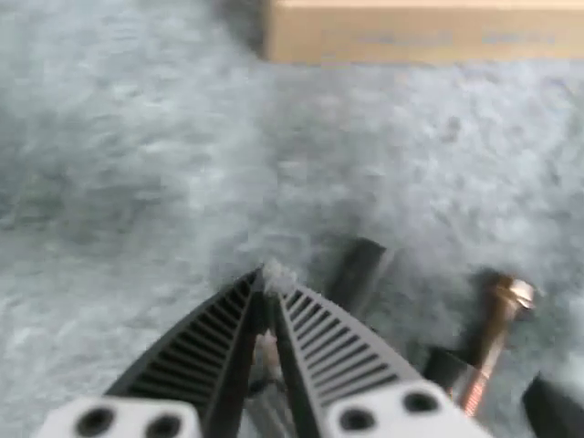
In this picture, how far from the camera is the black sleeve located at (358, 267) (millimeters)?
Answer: Depth: 169 millimeters.
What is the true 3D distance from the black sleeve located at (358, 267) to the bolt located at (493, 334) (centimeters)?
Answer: About 6.6 centimeters apart.
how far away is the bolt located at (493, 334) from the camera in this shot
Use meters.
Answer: Looks like 0.177 meters.
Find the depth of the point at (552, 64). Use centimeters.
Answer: Roughly 18.9 centimeters from the viewpoint.
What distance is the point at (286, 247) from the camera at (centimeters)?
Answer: Around 17.9 centimeters.
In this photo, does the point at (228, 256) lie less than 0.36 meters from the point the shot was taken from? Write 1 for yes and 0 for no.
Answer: 1
